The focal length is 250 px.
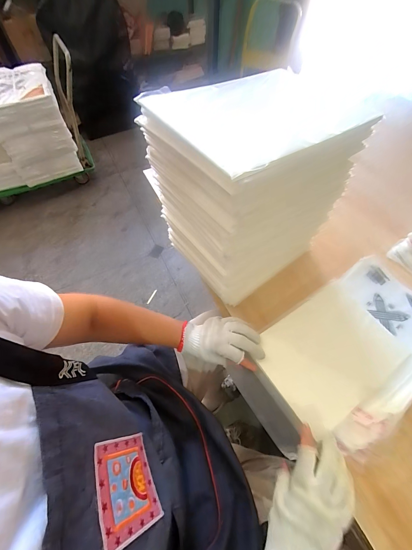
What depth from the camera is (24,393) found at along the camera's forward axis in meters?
0.200

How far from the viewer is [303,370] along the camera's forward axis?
18.14 inches

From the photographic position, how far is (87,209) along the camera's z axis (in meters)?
1.872

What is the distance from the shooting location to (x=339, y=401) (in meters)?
0.424

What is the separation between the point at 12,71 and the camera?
1383 millimetres

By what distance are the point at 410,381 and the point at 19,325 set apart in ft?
1.938

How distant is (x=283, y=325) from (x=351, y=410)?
175 mm

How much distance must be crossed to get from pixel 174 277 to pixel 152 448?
1.230m

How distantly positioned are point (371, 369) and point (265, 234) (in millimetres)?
333

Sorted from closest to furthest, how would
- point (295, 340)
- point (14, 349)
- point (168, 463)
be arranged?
1. point (14, 349)
2. point (168, 463)
3. point (295, 340)

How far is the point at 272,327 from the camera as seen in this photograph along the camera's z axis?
49.5cm

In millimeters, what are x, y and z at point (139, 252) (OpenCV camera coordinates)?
(-454, -149, 1675)

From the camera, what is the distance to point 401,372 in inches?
17.58

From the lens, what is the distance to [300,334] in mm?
495

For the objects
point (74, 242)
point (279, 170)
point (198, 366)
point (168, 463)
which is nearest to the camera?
point (279, 170)

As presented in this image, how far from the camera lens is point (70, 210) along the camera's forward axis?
1.837 meters

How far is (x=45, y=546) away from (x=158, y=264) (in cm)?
149.0

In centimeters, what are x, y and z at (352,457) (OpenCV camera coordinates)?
(22.6, 28.2, 38.2)

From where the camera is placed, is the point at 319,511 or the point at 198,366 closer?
the point at 319,511

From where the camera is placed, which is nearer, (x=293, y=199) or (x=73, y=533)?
(x=73, y=533)

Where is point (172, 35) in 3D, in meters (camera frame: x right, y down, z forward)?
(-0.269, -1.919, 1.984)

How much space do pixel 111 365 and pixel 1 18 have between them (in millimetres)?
2006

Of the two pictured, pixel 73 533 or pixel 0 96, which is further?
pixel 0 96
